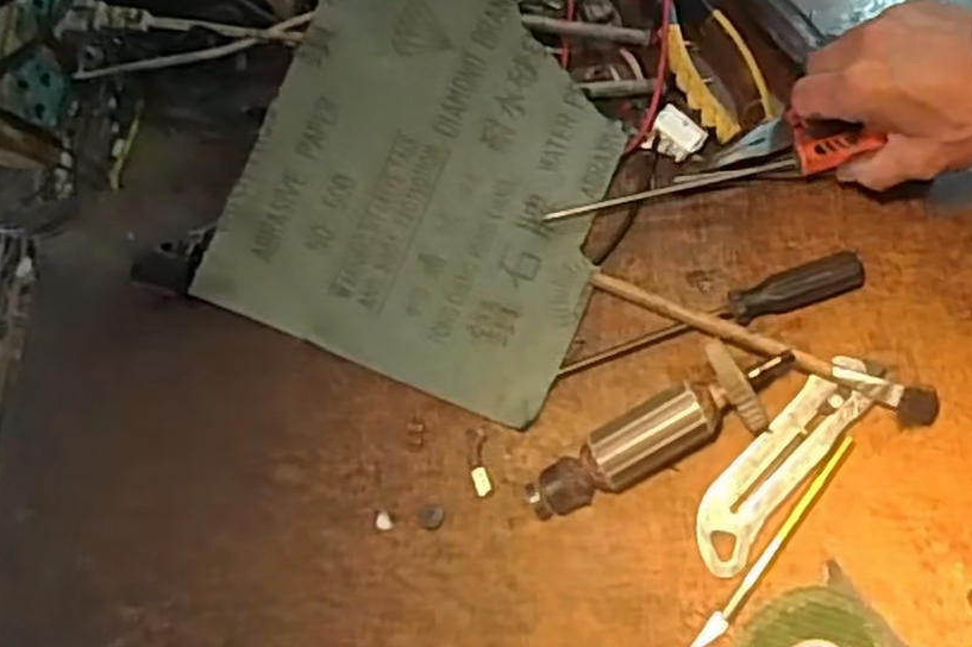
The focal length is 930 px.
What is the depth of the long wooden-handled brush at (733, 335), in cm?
50.0
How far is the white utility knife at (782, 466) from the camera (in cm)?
48.5
